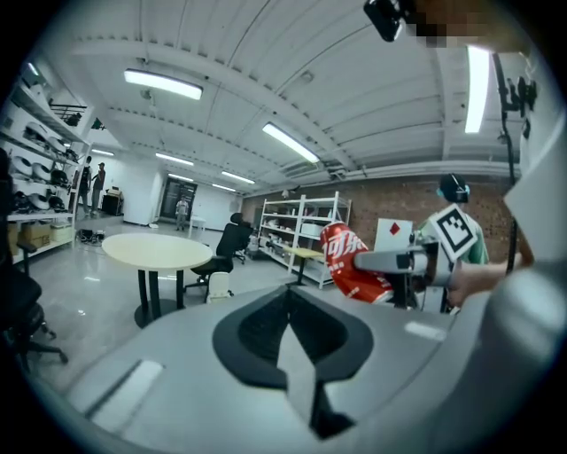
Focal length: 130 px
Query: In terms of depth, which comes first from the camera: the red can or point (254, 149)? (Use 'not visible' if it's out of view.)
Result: The red can is in front.
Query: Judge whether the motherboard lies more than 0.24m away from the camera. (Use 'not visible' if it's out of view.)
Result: not visible
